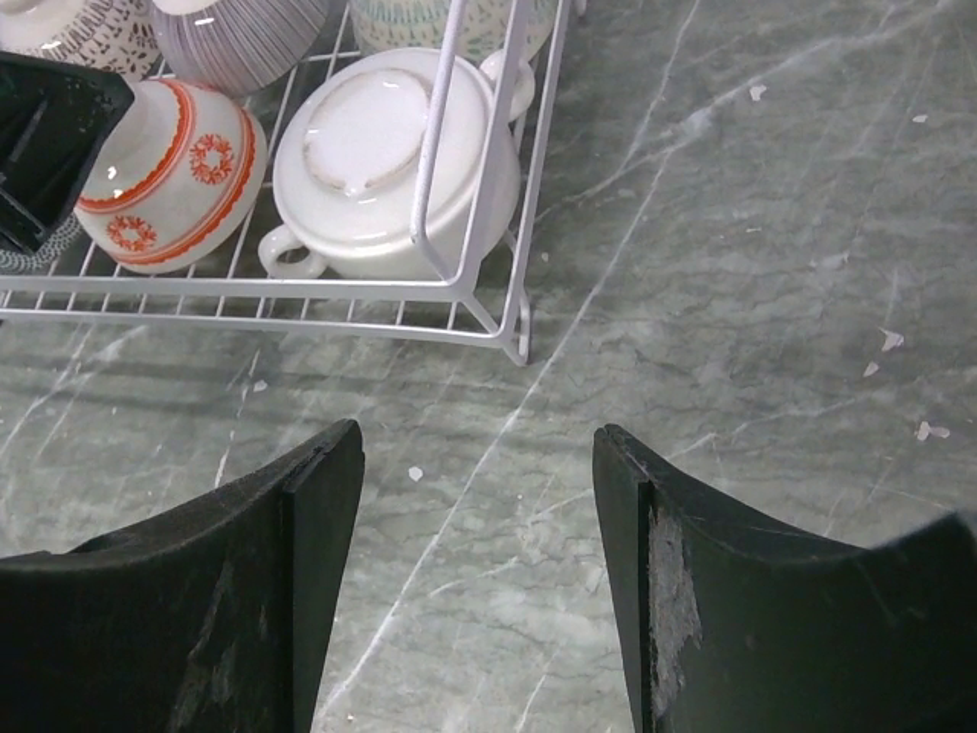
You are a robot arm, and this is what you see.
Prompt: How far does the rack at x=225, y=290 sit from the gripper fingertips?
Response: About 15.0 cm.

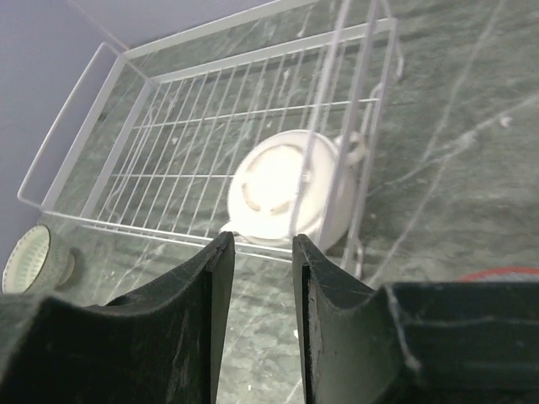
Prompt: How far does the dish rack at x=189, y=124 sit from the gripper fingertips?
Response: About 42.6 cm.

